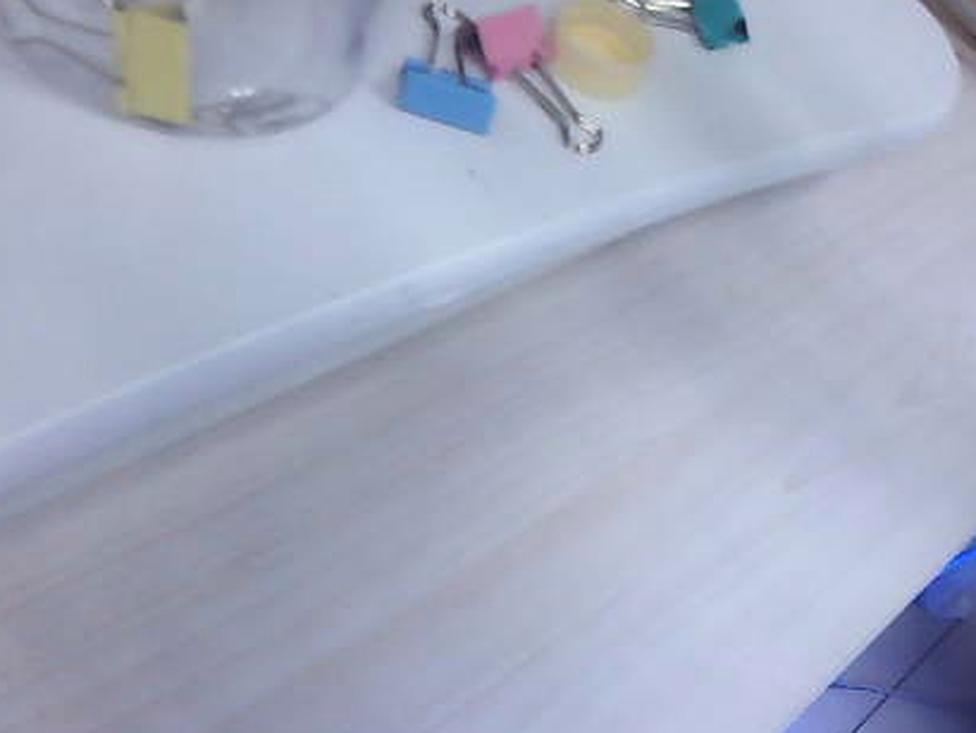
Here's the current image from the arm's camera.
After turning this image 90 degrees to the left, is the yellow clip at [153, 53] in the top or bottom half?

bottom

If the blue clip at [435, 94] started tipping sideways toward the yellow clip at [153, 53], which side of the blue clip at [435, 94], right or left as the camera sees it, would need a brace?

left

